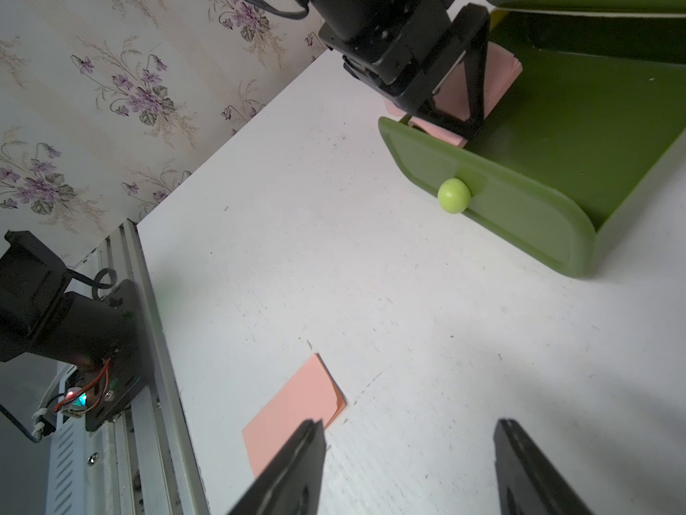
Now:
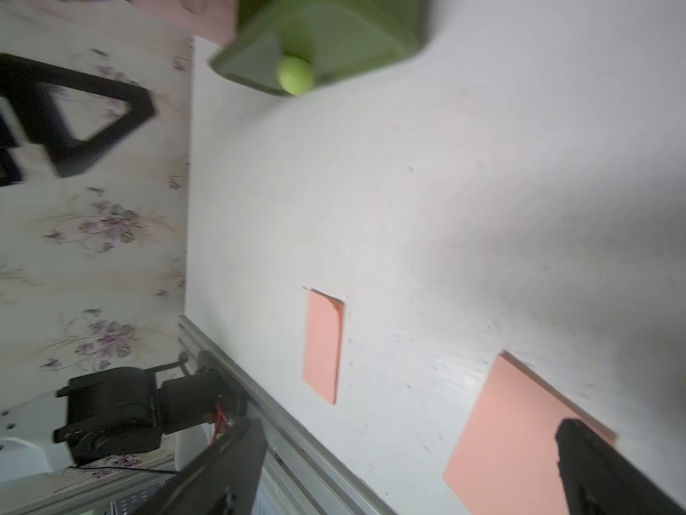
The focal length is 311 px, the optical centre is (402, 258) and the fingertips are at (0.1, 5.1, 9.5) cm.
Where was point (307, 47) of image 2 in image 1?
[476, 186]
